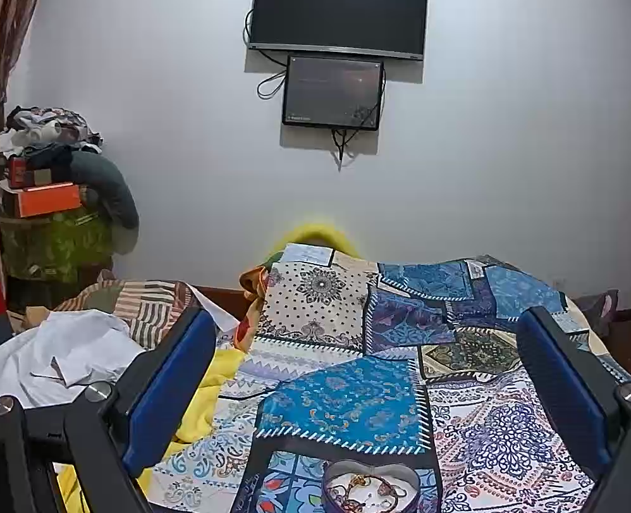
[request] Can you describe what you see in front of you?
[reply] A bed with a colorful patchwork cover has a heart-shaped container of jewelry on it, with clothes piled to the left and two dark screens on the wall behind.
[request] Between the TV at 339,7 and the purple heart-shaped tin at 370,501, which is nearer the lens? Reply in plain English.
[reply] The purple heart-shaped tin.
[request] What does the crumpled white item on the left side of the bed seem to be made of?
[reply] Fabric
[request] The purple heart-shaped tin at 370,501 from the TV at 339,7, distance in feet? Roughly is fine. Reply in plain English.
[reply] About 5ft, straight-line.
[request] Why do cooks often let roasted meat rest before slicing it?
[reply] Resting helps the meat hold on to its juices when it is cut.
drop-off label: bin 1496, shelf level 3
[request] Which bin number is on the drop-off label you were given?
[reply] Bin 1496
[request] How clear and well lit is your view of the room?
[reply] The room is evenly but somewhat dimly lit, and the picture looks a little soft.
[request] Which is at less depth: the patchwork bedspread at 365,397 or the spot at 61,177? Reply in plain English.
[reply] Should be the patchwork bedspread at 365,397.
